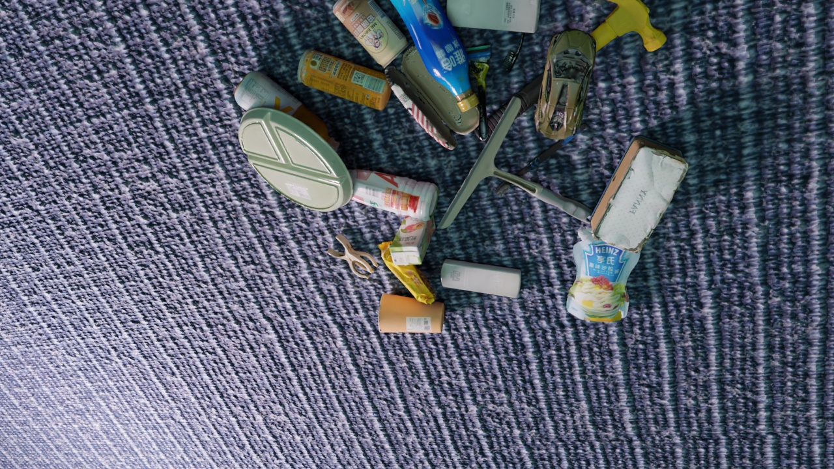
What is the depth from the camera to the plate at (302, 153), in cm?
102.9
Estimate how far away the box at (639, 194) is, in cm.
93.1
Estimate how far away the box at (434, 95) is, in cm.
93.1
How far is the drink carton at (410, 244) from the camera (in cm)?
105.1
